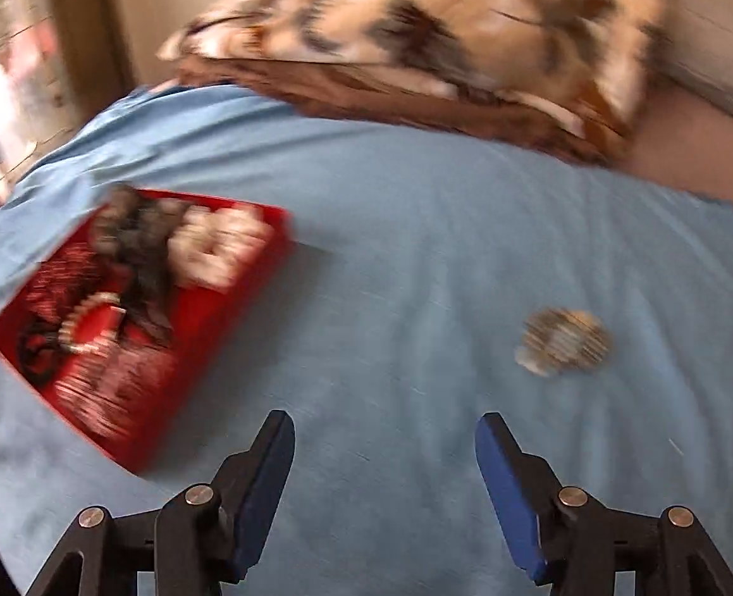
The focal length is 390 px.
The camera is separated from point (x=407, y=156) by 44.1 centimeters.
Between point (x=523, y=525) and point (x=336, y=13), the distance is 58.8 centimeters.
The real-world distance between point (x=407, y=156) and point (x=157, y=453) is approximately 39.8 centimeters.
Point (x=457, y=516) lies at roughly 18.2 centimeters from the camera.
Measured in 3D, the distance from point (x=457, y=516) to point (x=654, y=457) is 14.1 centimeters.
Of point (x=336, y=13) and point (x=523, y=525), the shallower in depth is point (x=523, y=525).
Relative to the camera, point (x=654, y=457) sits at a depth of 18.7 centimeters.
